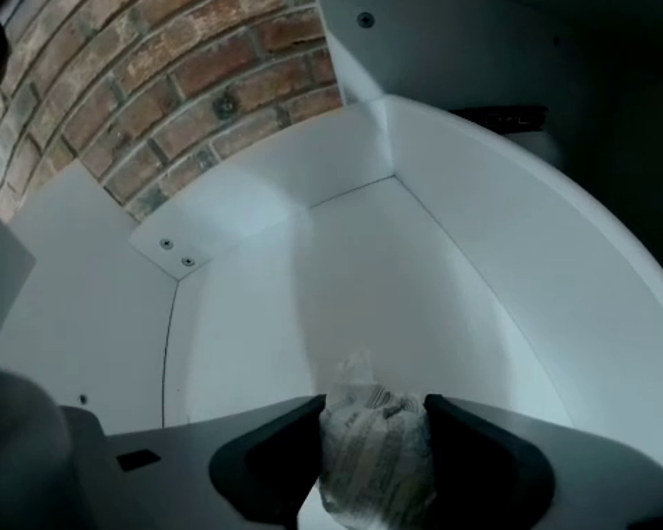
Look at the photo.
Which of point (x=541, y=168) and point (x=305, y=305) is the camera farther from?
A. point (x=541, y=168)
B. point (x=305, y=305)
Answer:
B
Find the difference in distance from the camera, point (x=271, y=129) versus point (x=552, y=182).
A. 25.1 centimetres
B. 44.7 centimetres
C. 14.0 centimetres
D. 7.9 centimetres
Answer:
A
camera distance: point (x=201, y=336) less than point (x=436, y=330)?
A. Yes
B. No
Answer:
B
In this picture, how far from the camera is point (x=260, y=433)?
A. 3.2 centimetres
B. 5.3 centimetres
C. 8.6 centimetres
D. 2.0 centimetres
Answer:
B
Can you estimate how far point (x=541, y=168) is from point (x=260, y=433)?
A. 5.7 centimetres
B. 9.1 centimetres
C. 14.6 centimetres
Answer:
C
